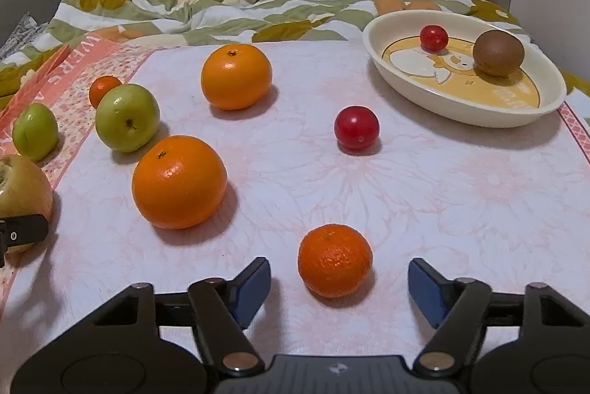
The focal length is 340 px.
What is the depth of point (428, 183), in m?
0.215
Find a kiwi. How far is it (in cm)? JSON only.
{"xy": [498, 53], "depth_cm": 27.8}
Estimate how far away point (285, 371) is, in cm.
5.4
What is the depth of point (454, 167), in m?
0.224
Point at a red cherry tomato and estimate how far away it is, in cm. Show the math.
Position in the image: (356, 124)
Edge pixels: (334, 128), (379, 128)
Size in the image = 379 - 334 = 45 px
Actual size ~ 3.0 cm
Distance from the camera = focal length * actual size / size in the image = 340 * 3.0 / 45 = 22.7 cm
